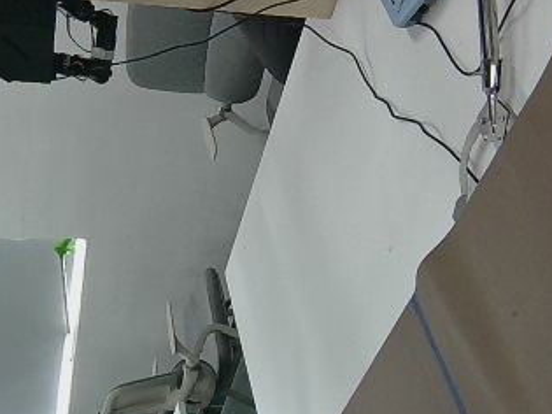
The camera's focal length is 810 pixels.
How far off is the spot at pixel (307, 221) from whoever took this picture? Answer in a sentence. Looking through the camera, the spot at pixel (307, 221) is about 138.6 cm away.
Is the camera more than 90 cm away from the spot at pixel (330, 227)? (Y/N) Y
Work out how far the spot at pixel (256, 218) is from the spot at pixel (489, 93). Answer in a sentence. The distance of the spot at pixel (256, 218) from the spot at pixel (489, 93) is about 83.3 cm.
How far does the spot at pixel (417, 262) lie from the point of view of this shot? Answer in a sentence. Along the camera's viewing axis, the spot at pixel (417, 262) is 103.5 cm out.
